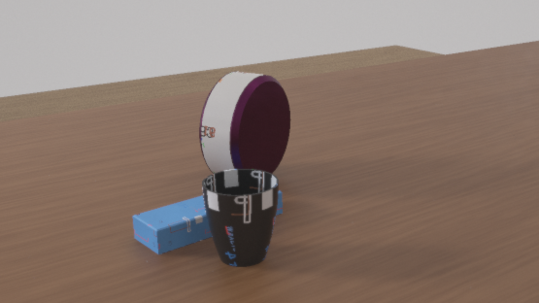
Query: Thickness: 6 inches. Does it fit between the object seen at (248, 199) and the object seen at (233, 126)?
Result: No
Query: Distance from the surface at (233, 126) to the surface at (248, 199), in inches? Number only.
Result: 5
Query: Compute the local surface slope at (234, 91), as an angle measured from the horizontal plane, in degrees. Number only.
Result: 35
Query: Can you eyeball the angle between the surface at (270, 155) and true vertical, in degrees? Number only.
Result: 0
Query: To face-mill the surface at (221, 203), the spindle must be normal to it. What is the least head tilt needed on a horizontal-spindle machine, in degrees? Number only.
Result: 3
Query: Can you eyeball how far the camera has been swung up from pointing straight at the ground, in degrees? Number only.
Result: 72
